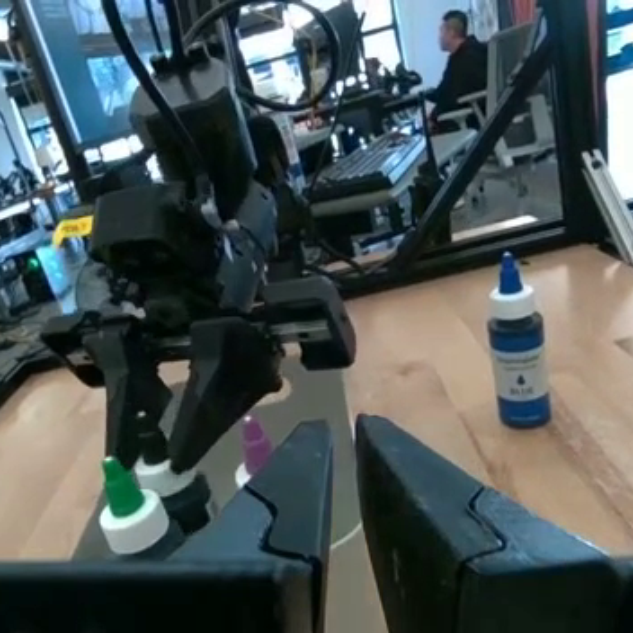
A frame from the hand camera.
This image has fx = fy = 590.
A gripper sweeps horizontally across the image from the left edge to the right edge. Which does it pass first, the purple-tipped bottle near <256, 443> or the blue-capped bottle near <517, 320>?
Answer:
the purple-tipped bottle
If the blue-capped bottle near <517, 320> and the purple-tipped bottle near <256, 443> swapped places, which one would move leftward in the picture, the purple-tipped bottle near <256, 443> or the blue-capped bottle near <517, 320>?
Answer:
the blue-capped bottle
